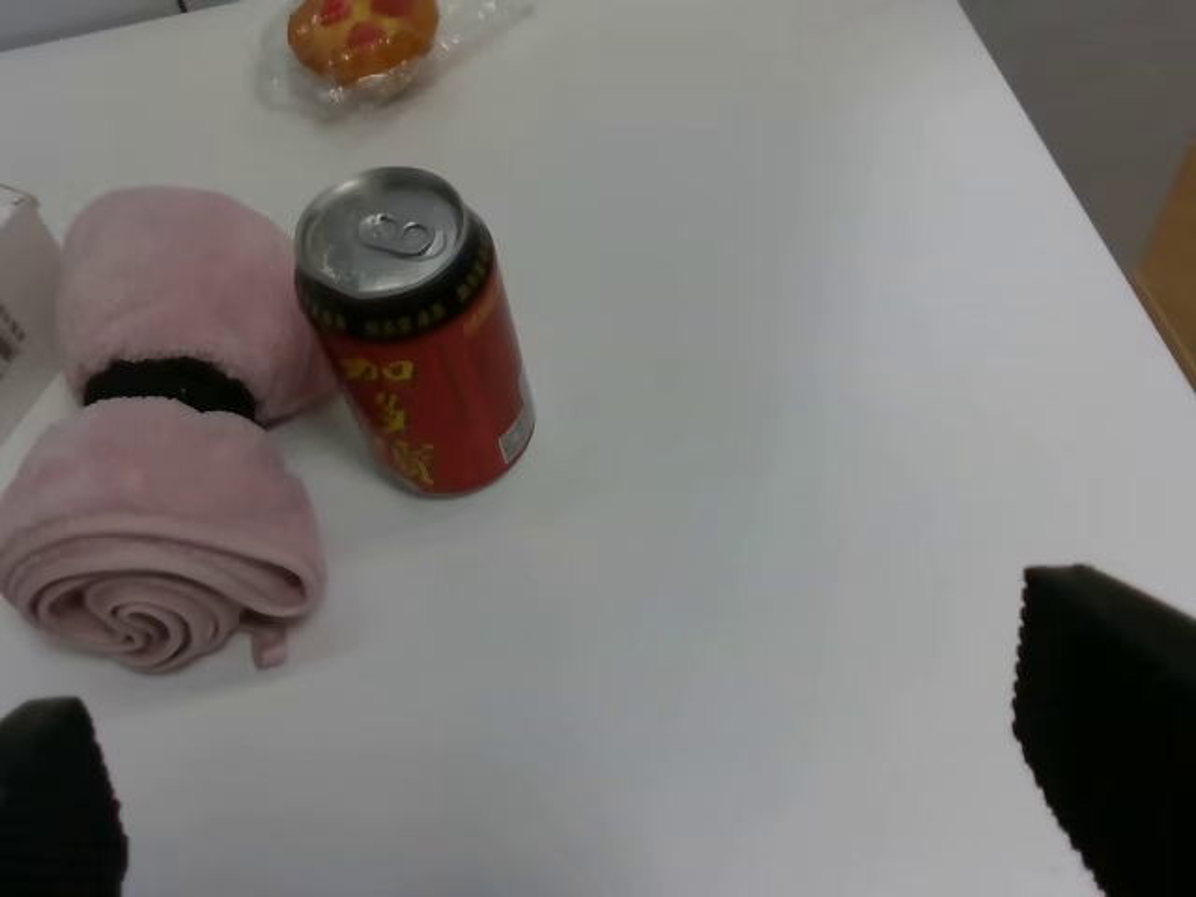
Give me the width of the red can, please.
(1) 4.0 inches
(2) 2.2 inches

2

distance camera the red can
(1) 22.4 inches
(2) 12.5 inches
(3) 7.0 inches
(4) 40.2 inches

2

